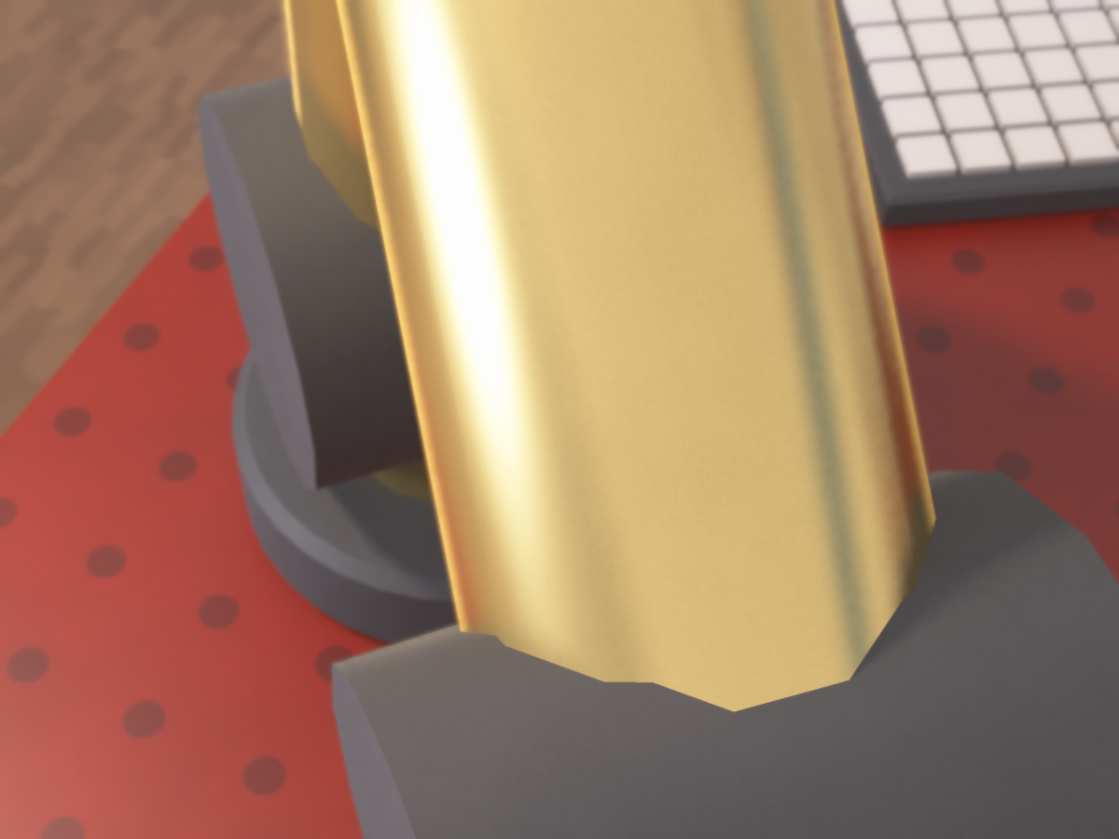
Can you see whether pixel 1085,12 or pixel 559,326 is farther from the camera?
Answer:
pixel 1085,12
Tell me the distance between pixel 559,326 and pixel 225,115. Give it in centimeters. Roughly is fine. Leave out the unit.
Answer:
19
Looking at this photo, what's the depth of pixel 453,327? Give it in centimeters. Roughly is fine. Leave out the unit.
Answer:
26
Pixel 0,430 nearer to the lens than pixel 225,115? (Y/N)
Answer:
N.
What's the depth to pixel 748,557? Give it in centimeters. Roughly is fine. Leave out the unit.
Answer:
24
How far from the camera would you say pixel 1046,152 is? Give it in centimeters. Roughly is fine. Leave out the unit.
Answer:
59
